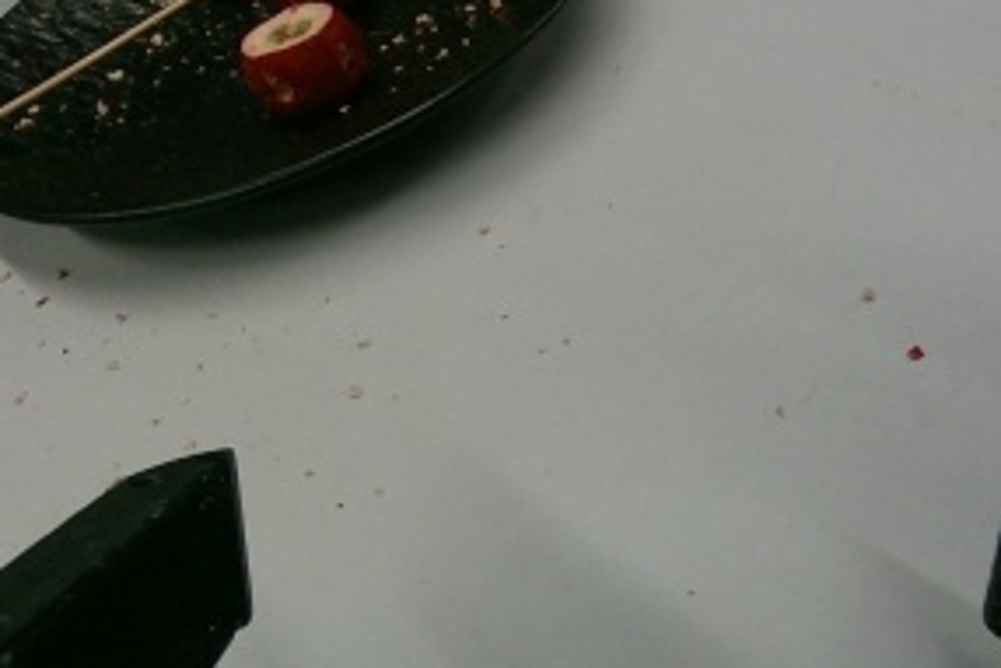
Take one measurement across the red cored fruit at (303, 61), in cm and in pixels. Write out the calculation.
Real size ~ 3.0 cm
Opposite edges: (254, 86), (358, 35)
Apparent size = sqrt((358 - 254)**2 + (86 - 35)**2) = 116 px
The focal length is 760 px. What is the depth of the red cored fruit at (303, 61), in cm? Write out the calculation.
Depth = focal length * real size / apparent size = 760 * 3.0 / 116 = 19.7 cm
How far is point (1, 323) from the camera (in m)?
0.20
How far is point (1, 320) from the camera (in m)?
0.20
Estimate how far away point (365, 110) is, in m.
0.19
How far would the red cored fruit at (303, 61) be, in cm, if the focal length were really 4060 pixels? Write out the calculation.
Depth = focal length * real size / apparent size = 4060 * 3.0 / 116 = 105.0 cm
